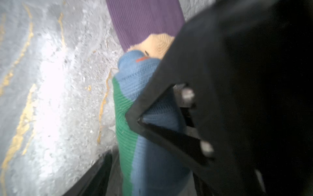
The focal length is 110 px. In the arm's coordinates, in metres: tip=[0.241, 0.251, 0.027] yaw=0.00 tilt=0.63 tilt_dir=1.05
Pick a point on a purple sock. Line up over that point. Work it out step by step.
Purple sock: pixel (145, 20)
Where the gripper would land: (149, 158)
Error right in the picture: about 0.002 m
Error up in the picture: about 0.132 m
Picture right, in the arm's axes = (cos(yaw), sin(yaw)) = (cos(0.00), sin(0.00)) = (1.000, 0.000)
Picture up, in the arm's axes = (-sin(yaw), cos(yaw)) = (0.000, 1.000)
Move = error right * picture right + error up * picture up = 0.002 * (1.000, 0.000) + 0.132 * (0.000, 1.000) = (0.002, 0.132) m
Target = tip + move = (0.241, 0.251) + (0.002, 0.132) = (0.243, 0.383) m
Distance to move = sqrt(0.002^2 + 0.132^2) = 0.132 m
Lined up to begin with (within 0.02 m)? 0.132 >= 0.02, so no
